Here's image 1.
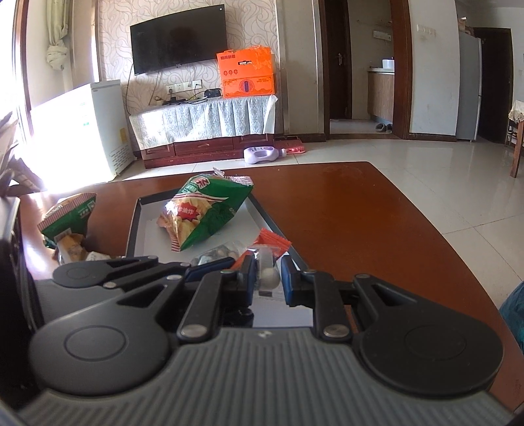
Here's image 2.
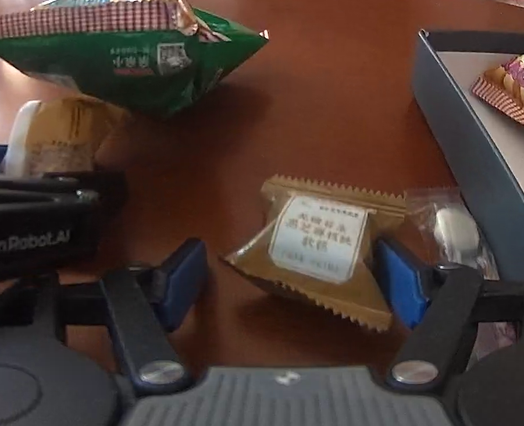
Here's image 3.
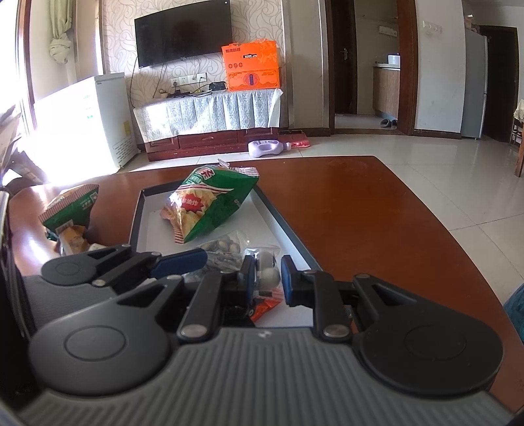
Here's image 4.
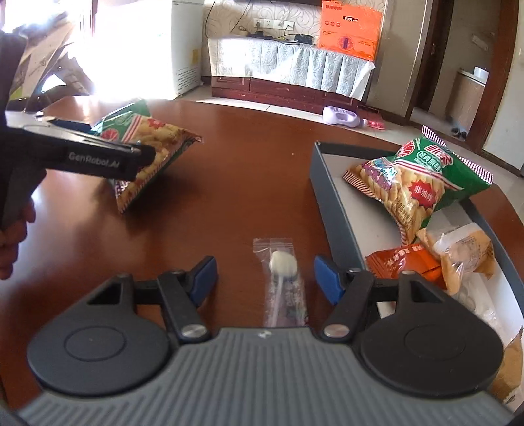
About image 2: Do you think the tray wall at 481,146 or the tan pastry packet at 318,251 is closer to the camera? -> the tan pastry packet
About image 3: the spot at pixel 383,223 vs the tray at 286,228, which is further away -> the spot at pixel 383,223
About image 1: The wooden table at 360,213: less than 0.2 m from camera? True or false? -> false
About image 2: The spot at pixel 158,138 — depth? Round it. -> approx. 0.2 m
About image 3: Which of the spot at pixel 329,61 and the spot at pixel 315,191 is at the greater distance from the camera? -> the spot at pixel 329,61
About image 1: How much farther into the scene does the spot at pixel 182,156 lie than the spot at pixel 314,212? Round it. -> approx. 1.6 m
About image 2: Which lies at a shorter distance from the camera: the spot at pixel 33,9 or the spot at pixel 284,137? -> the spot at pixel 33,9
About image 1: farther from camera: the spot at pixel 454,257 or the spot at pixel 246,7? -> the spot at pixel 246,7
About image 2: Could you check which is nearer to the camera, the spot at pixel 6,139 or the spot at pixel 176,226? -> the spot at pixel 176,226
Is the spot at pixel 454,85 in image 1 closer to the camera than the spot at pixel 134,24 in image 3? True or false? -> false
